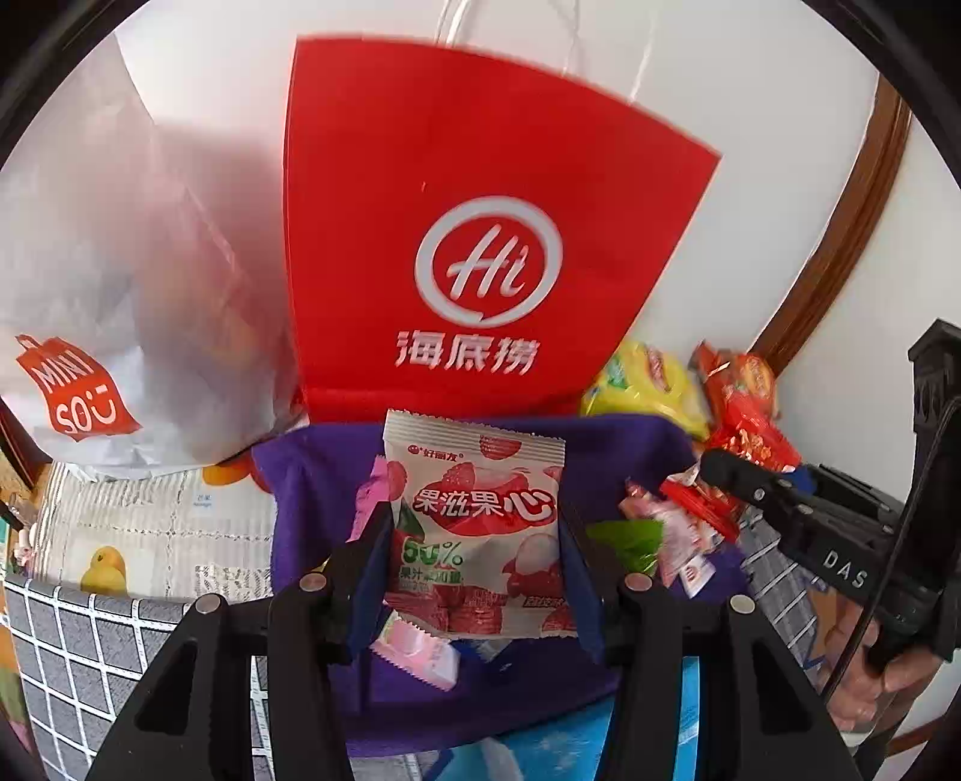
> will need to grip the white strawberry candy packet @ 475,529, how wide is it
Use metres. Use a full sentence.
The width of the white strawberry candy packet @ 475,529 is 0.049 m.
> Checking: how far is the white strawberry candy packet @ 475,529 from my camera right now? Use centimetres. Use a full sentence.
Seen from the camera, the white strawberry candy packet @ 475,529 lies at a depth of 10.2 cm.
